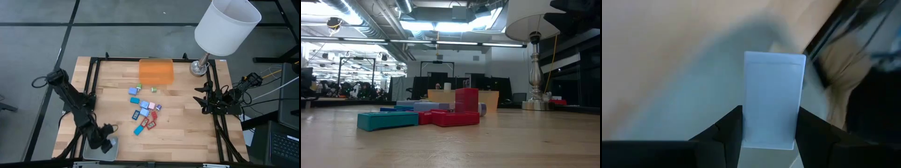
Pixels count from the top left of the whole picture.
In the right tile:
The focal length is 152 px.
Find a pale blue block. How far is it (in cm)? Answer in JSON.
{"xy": [772, 93], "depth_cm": 8.9}
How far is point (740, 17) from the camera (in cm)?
15.9
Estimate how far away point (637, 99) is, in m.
0.135
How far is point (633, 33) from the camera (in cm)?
11.8
